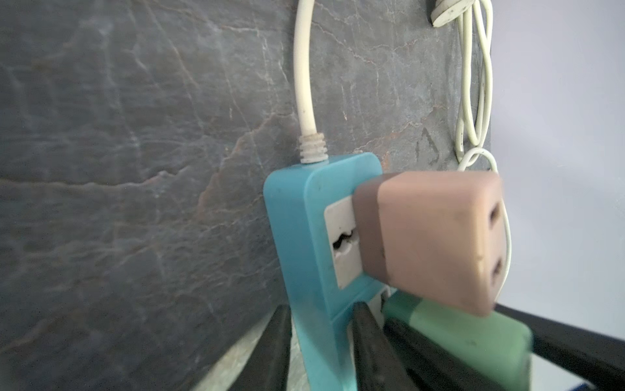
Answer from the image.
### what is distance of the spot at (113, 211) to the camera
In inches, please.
3 inches

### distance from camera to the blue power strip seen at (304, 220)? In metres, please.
0.08 metres

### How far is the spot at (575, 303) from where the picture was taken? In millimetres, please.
362 millimetres

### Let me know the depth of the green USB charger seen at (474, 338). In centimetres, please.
7 centimetres

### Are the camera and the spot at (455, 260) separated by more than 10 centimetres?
nope

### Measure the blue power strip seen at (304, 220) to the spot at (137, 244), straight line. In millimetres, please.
56 millimetres

